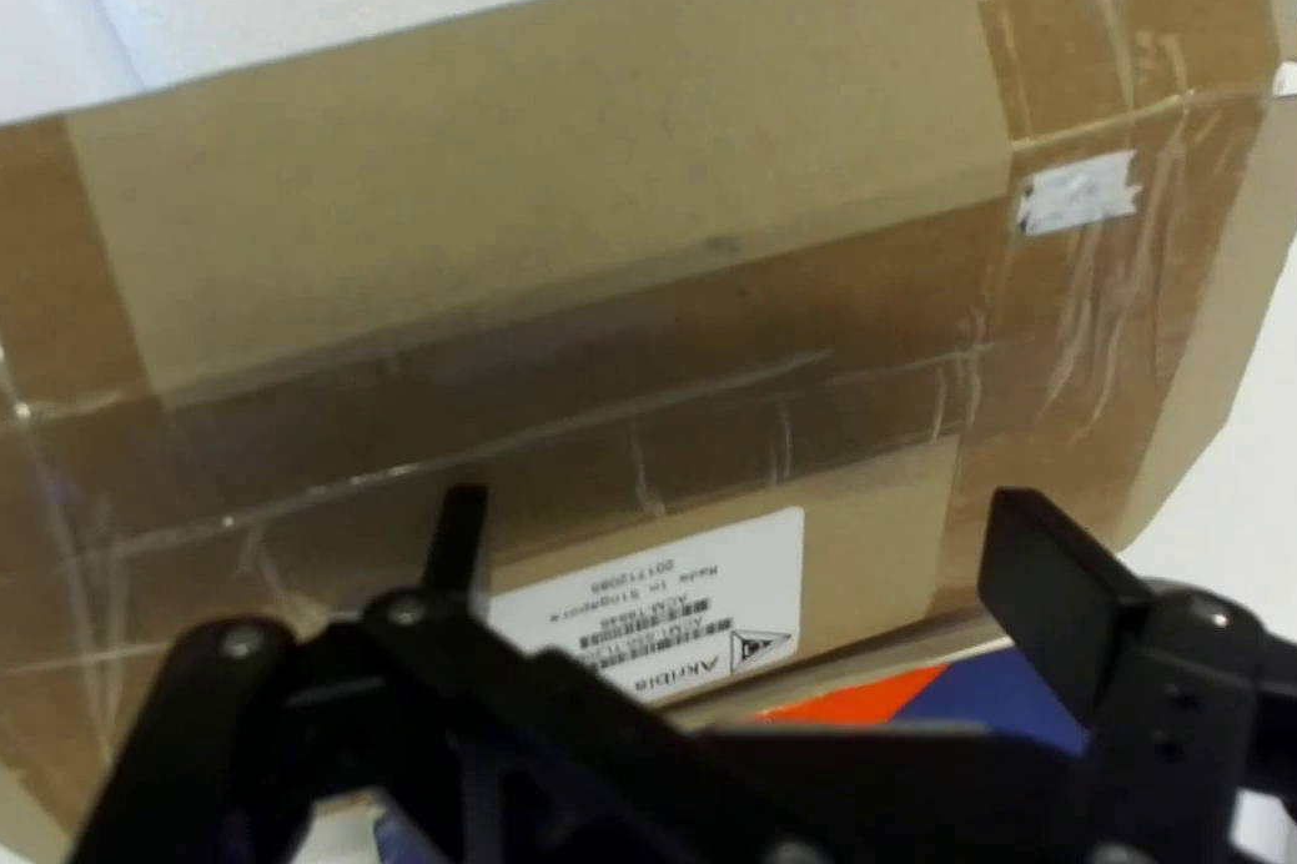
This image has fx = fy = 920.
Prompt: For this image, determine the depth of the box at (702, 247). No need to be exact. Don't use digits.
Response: Five inches

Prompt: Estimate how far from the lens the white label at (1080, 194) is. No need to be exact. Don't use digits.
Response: Six inches

